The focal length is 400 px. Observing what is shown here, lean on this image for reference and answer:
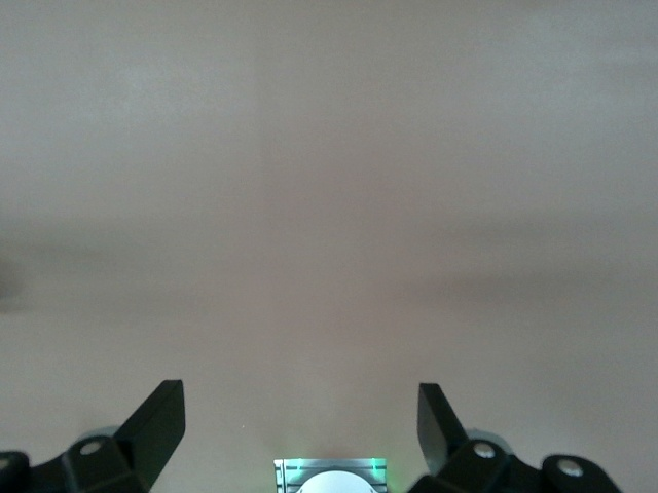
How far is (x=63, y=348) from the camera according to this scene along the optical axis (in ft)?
2.096

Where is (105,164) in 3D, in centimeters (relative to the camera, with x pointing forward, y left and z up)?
(55.9, 32.0, 11.8)

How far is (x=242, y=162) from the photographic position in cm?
55.5

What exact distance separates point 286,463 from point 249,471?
6.9cm

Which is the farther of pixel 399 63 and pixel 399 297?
pixel 399 297

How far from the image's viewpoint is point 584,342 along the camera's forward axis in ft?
2.019

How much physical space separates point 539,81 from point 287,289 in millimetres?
449

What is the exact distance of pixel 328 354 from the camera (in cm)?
63.2

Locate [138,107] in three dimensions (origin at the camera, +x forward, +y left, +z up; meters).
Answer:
(0.538, 0.263, 0.192)

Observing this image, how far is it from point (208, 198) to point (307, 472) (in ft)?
1.655

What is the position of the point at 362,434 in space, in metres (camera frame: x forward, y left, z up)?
(0.671, -0.052, -0.317)

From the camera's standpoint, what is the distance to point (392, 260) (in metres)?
0.588

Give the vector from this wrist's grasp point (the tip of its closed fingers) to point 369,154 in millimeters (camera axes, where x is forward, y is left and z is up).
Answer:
(384, -63, 189)

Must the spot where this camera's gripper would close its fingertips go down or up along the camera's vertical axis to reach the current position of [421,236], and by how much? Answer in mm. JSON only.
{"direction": "up", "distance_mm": 76}

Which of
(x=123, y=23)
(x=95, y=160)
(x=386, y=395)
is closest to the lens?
(x=123, y=23)

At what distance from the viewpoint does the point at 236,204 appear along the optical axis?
0.571 meters

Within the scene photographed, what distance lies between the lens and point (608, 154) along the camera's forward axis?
540 mm

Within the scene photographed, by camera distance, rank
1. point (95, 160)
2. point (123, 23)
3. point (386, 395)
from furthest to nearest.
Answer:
point (386, 395), point (95, 160), point (123, 23)

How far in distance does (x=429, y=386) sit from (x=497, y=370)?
559 millimetres

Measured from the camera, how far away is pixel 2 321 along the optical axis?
2.061 feet

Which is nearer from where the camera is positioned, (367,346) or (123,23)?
(123,23)

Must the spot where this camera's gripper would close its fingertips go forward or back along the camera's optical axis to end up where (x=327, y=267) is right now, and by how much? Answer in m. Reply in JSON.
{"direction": "forward", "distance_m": 0.429}

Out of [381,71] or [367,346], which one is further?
[367,346]

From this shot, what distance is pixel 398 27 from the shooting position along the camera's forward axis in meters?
0.505

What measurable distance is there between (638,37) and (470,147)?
242 mm

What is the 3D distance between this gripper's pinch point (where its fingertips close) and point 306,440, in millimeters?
579

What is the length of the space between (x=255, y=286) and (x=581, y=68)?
1.758 feet
